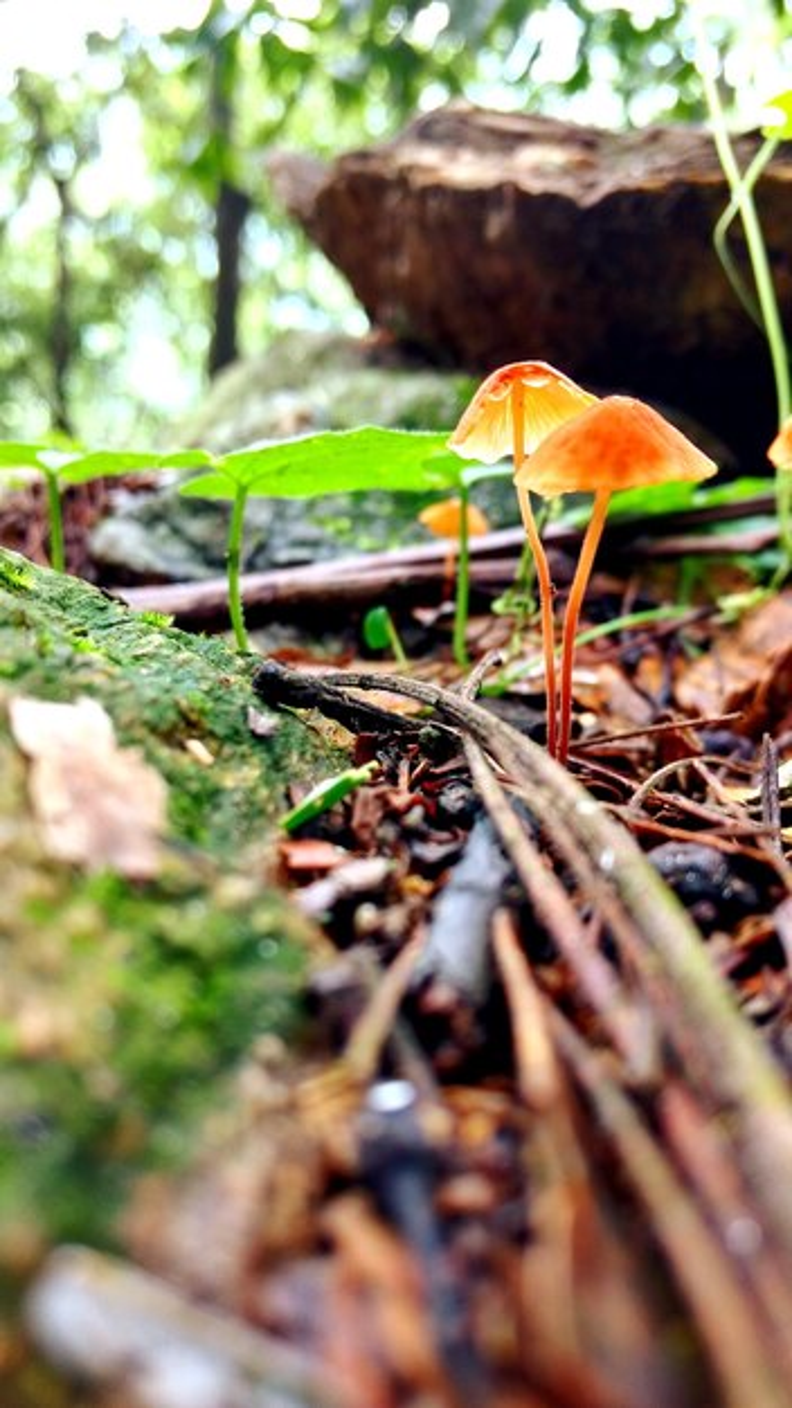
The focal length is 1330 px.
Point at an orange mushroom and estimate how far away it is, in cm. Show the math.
Position in the image: (520, 435)
Edge pixels: (511, 363), (552, 750)
Size in pixels = √((552 - 511)² + (750 - 363)²) = 389 px
Actual size ≈ 4.9 cm
Distance from the camera = focal length · actual size / size in pixels = 1330 · 4.9 / 389 = 16.8 cm
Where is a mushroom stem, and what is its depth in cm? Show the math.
Position in the image: (538, 565)
Edge pixels: (516, 385), (552, 754)
Size in pixels = √((552 - 516)² + (754 - 385)²) = 371 px
Actual size ≈ 4.3 cm
Distance from the camera = focal length · actual size / size in pixels = 1330 · 4.3 / 371 = 15.4 cm
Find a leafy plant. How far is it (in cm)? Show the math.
Position in the image: (320, 477)
Edge pixels: (185, 493), (446, 437)
Size in pixels = √((446 - 185)² + (493 - 437)²) = 267 px
Actual size ≈ 3.5 cm
Distance from the camera = focal length · actual size / size in pixels = 1330 · 3.5 / 267 = 17.4 cm
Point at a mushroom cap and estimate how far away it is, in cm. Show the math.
Position in the image: (613, 450)
Edge pixels: (523, 466), (707, 455)
Size in pixels = √((707 - 523)² + (466 - 455)²) = 184 px
Actual size ≈ 1.9 cm
Distance from the camera = focal length · actual size / size in pixels = 1330 · 1.9 / 184 = 13.7 cm
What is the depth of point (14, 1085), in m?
0.093
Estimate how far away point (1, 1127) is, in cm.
9.1
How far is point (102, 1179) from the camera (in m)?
0.091
